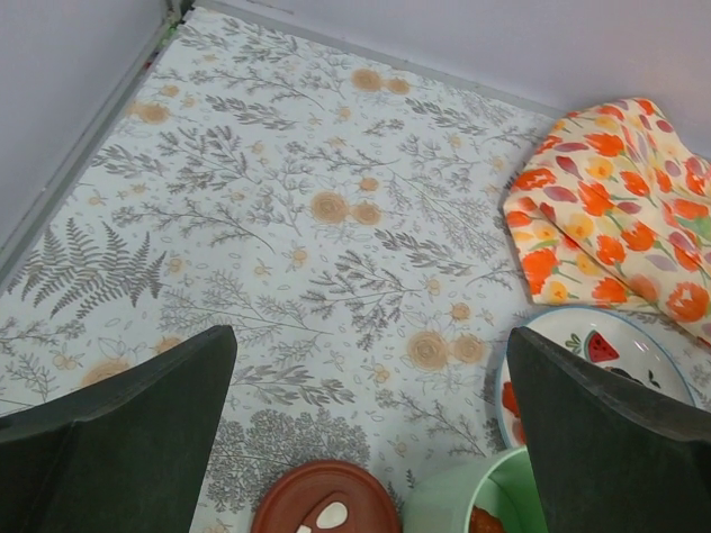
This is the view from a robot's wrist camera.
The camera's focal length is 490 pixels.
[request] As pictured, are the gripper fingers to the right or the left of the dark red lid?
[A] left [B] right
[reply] B
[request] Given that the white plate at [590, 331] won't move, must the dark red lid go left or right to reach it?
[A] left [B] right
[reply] B
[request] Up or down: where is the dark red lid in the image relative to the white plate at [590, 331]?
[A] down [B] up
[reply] A
